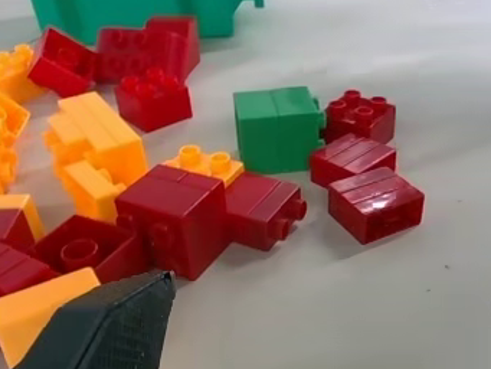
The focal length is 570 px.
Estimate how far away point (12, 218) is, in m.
0.20
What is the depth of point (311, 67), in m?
0.40
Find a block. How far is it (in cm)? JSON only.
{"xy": [280, 129], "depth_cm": 26.9}
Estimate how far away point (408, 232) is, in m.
0.24
